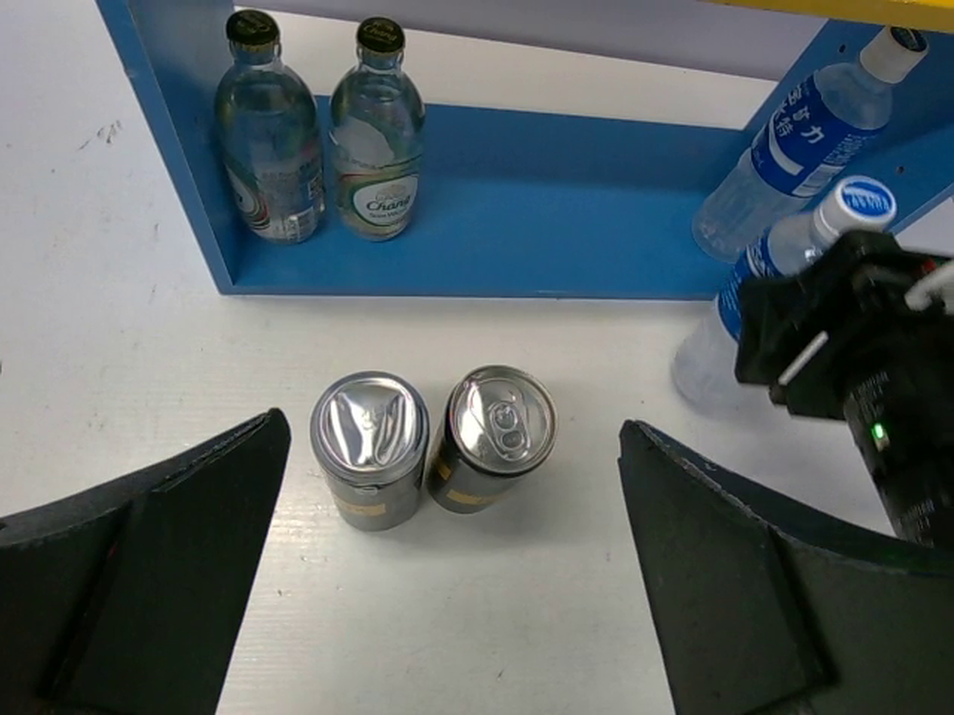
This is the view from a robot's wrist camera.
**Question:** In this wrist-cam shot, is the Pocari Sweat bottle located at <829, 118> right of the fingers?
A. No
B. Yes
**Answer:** B

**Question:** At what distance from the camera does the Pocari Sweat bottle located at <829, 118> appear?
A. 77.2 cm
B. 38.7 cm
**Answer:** B

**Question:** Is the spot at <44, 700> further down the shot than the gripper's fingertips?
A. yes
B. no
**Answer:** A

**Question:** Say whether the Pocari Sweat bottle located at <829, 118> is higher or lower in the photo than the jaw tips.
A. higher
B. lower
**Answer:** A

